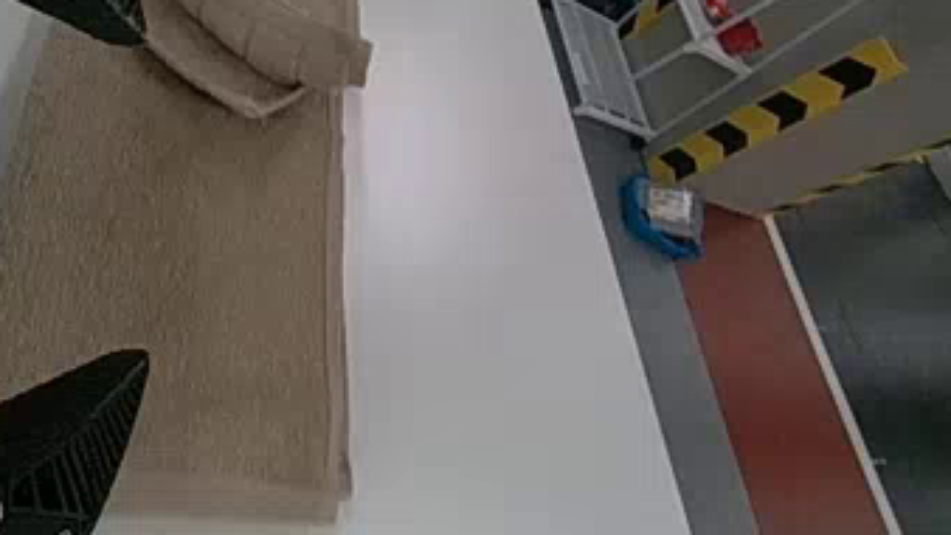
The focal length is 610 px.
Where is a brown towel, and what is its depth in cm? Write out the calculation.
Location: (167, 246)
Opposite edges: (7, 177), (339, 190)
Apparent span = √((339 − 7)² + (190 − 177)²) = 332 px
Real span ≈ 16.0 cm
Depth = focal length × real span / apparent span = 610 × 16.0 / 332 = 29.4 cm
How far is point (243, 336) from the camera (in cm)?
28.3
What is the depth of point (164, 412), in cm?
25.0
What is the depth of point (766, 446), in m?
1.964
